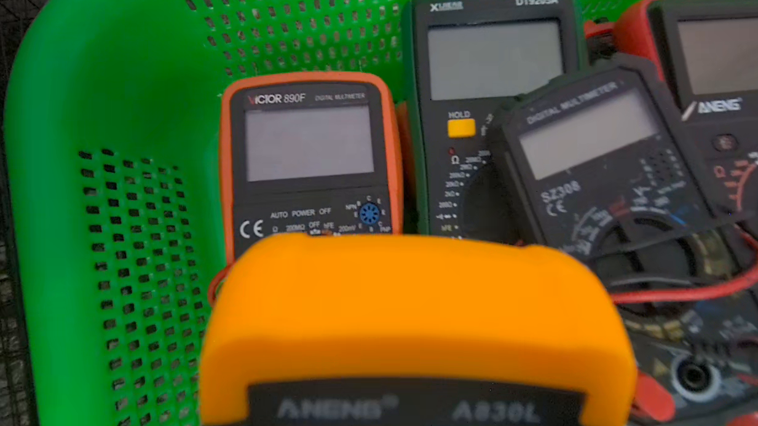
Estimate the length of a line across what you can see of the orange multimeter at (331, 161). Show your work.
Physical size ~ 7.8 cm
Opposite edges: (219, 171), (400, 155)
Size in the image = sqrt((400 - 219)**2 + (171 - 155)**2) = 182 px
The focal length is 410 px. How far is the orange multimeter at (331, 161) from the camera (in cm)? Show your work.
Depth = focal length * physical size / size in the image = 410 * 7.8 / 182 = 17.6 cm
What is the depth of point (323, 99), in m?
0.185
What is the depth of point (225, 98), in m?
0.181
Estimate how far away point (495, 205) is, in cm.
18.0
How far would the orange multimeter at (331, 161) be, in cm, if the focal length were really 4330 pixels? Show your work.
Depth = focal length * physical size / size in the image = 4330 * 7.8 / 182 = 185.6 cm
